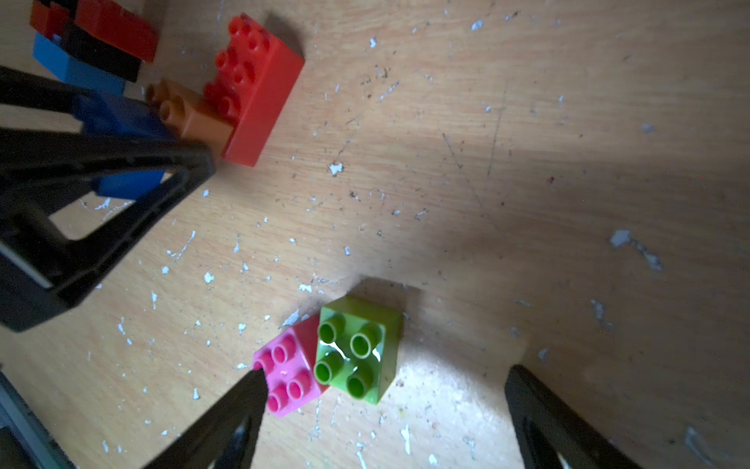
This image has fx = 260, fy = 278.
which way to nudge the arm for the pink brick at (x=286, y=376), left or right left
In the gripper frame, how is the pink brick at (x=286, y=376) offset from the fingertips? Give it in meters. 0.044 m left / 0.024 m down / 0.020 m forward
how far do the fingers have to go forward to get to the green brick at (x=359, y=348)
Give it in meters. 0.011 m
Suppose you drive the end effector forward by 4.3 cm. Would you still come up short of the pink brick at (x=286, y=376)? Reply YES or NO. NO
